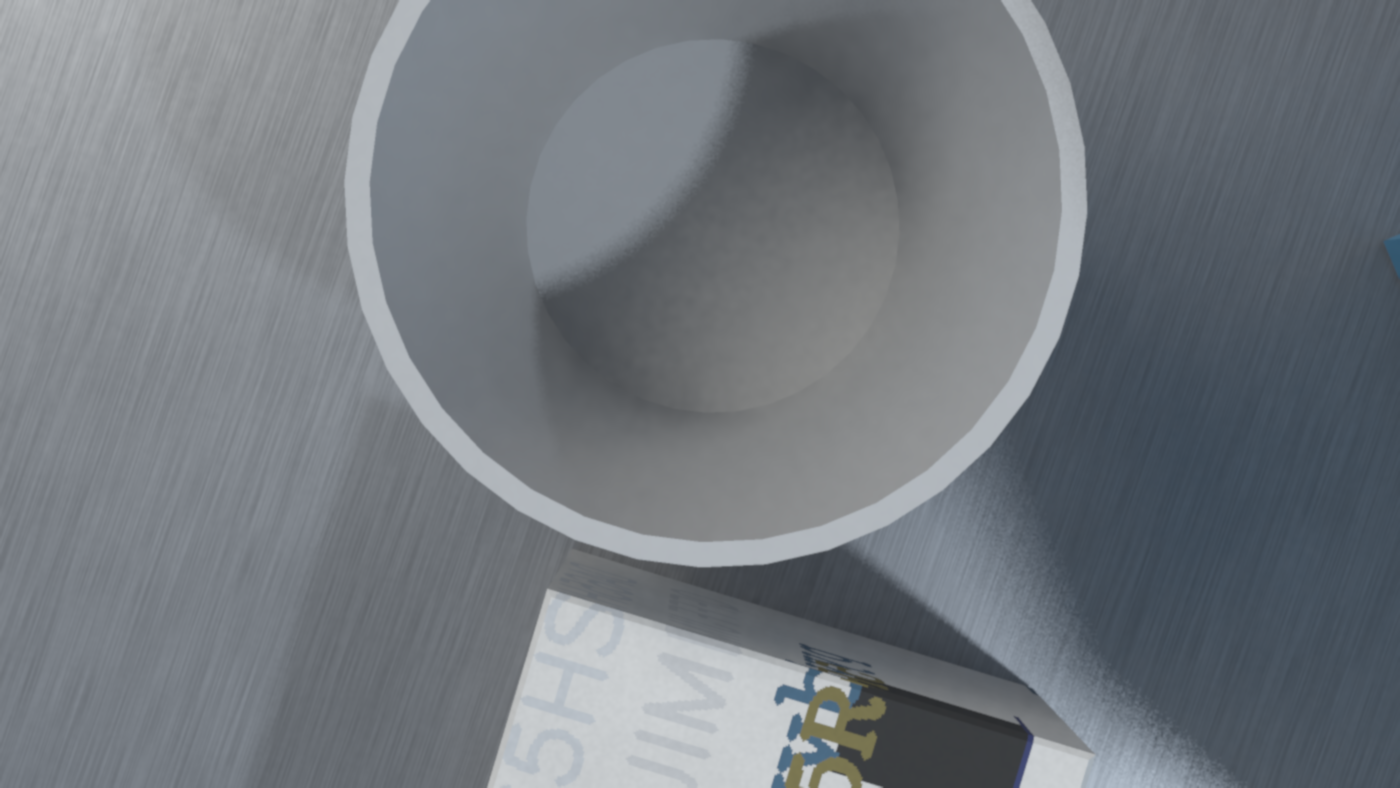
Checking: how far is the spot at pixel x=994, y=234 from my camera right now in cm?
33.7

Could you work out the distance between the spot at pixel x=672, y=155 and the spot at pixel x=1011, y=115 in cm?
7.8

Give me the direct distance from the cup at x=715, y=254 to the spot at pixel x=677, y=444. Use cm.
3.8

Determine whether the cup at x=715, y=254 is positioned at a distance of less than 18 cm from the camera. True or false?
false

Out of the spot at pixel x=183, y=759 and the spot at pixel x=466, y=387, which one is the farther away?
spot at pixel x=183, y=759

How far is the spot at pixel x=612, y=642 from where the picture was taken in cm?
32.9

Judging from the image, how far is the spot at pixel x=466, y=387 from the spot at pixel x=994, y=234 in cm?
7.2

Guess how far the spot at pixel x=677, y=444 is from the lens. Use cm.
36.4

